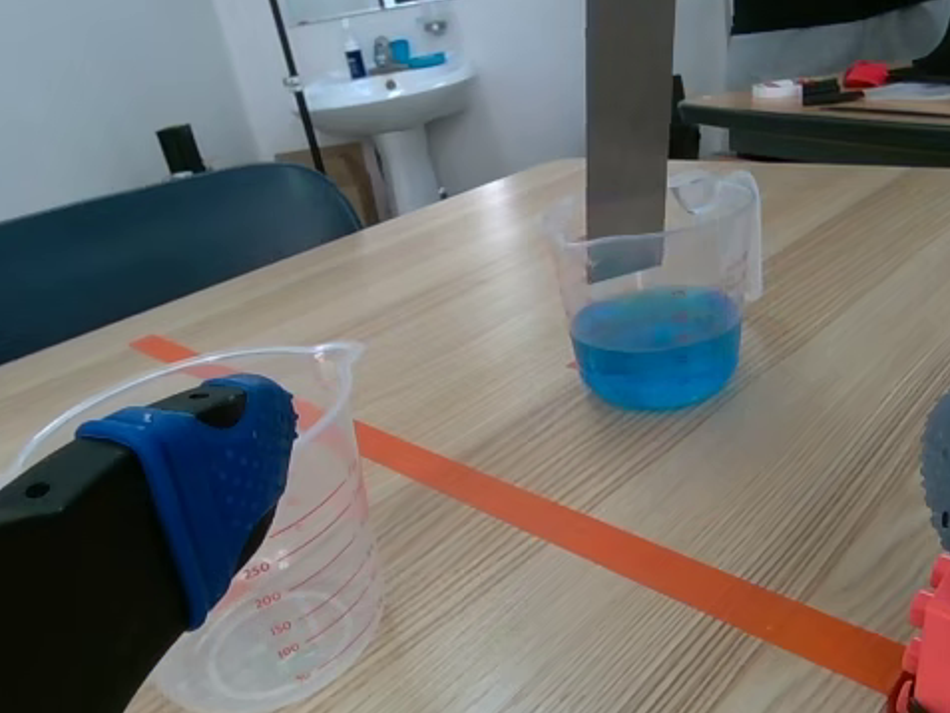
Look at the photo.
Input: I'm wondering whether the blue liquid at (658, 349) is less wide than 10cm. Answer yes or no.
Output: yes
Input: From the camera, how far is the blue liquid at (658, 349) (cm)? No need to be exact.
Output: 34cm
